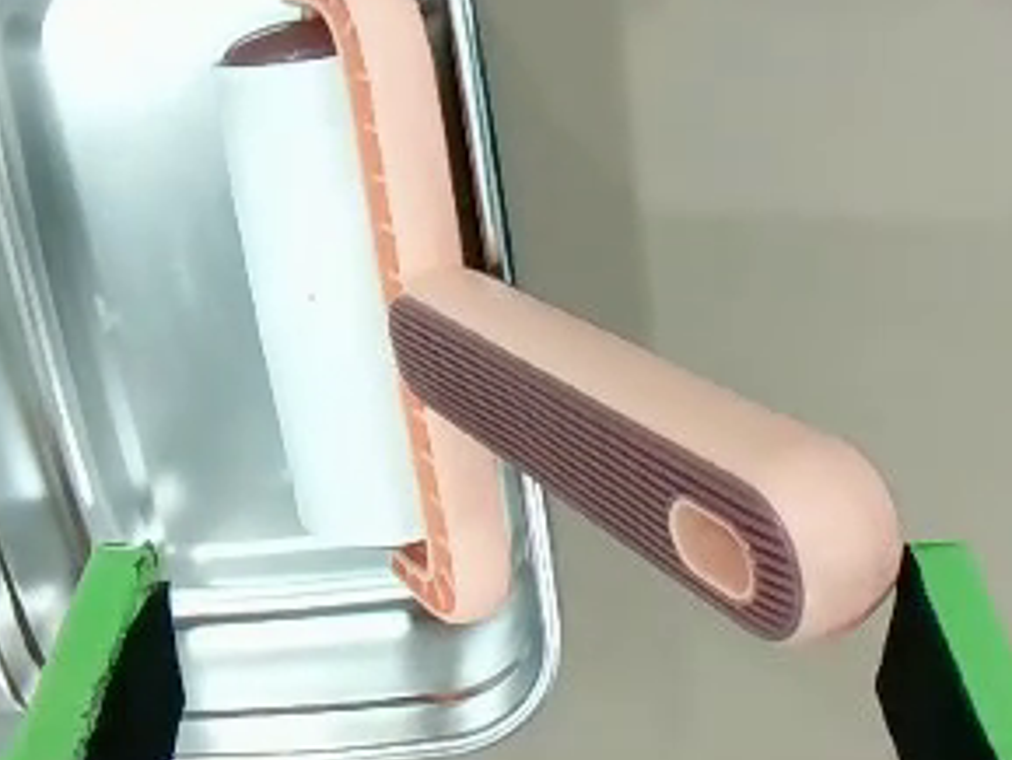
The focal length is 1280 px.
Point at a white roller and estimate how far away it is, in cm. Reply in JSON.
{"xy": [285, 113], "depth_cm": 22.4}
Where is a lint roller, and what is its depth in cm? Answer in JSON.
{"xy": [761, 509], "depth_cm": 14.2}
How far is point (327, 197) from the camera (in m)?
0.226
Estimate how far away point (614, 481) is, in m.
0.167
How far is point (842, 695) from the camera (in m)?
0.316
